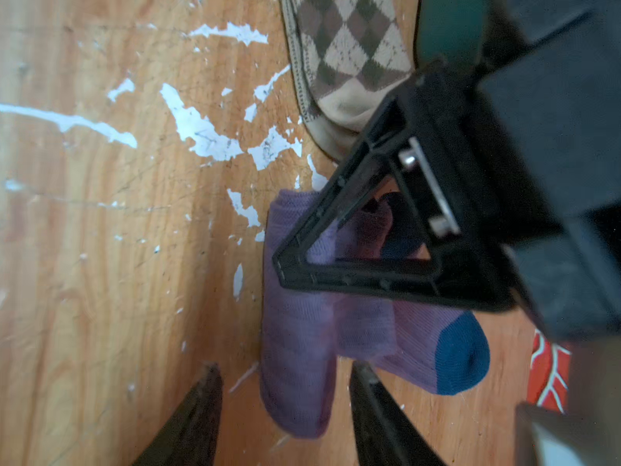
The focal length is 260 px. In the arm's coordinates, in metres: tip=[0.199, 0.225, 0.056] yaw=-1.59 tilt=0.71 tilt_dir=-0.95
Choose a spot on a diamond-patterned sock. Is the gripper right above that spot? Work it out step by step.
Diamond-patterned sock: at (346, 47)
Going straight down, the gripper lands at: (236, 330)
Offset right in the image ~ 0.060 m
Offset up in the image ~ 0.137 m
Image right, in the arm's axes = (cos(yaw), sin(yaw)) = (cos(-1.59), sin(-1.59)) = (-0.019, -1.000)
Image up, in the arm's axes = (-sin(yaw), cos(yaw)) = (1.000, -0.019)
Move = offset right * image right + offset up * image up = 0.060 * (-0.019, -1.000) + 0.137 * (1.000, -0.019) = (0.136, -0.063) m
New position = tip + move = (0.199, 0.225) + (0.136, -0.063) = (0.335, 0.162) m
Distance to move = sqrt(0.136**2 + (-0.063)**2) = 0.150 m
Lined up (within 0.02 m)? 0.150 >= 0.02, so no
